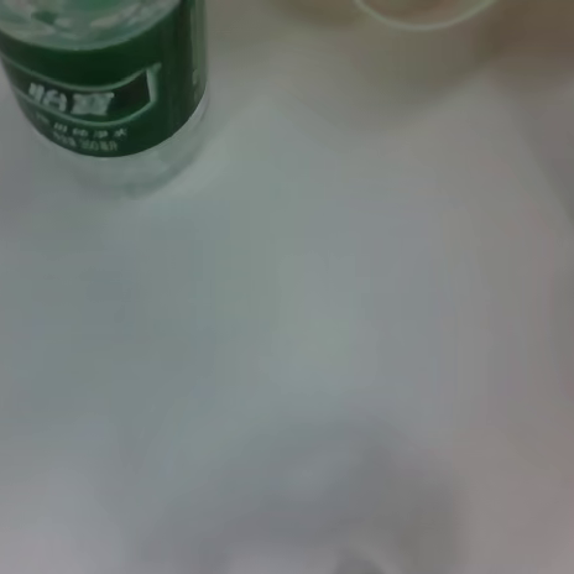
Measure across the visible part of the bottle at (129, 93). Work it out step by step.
True span ≈ 5.7 cm
Edge pixels: (14, 93), (207, 93)
Span in pixels = 207 - 14 = 193 px
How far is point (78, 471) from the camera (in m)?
0.23
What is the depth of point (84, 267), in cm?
24.4
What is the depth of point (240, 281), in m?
0.24
